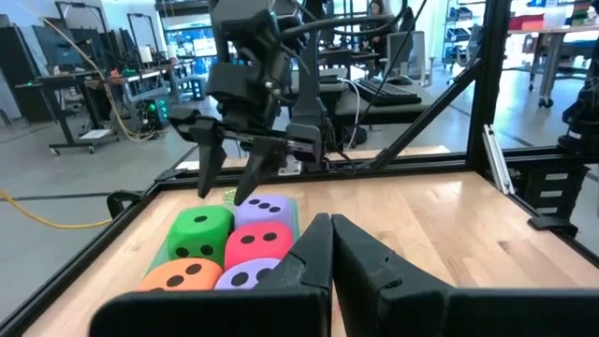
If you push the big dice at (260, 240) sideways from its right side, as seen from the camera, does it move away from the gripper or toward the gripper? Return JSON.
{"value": "away from the gripper"}
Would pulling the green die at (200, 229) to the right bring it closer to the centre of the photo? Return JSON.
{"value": "yes"}
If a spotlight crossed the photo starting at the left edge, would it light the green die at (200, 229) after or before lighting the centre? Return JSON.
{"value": "before"}
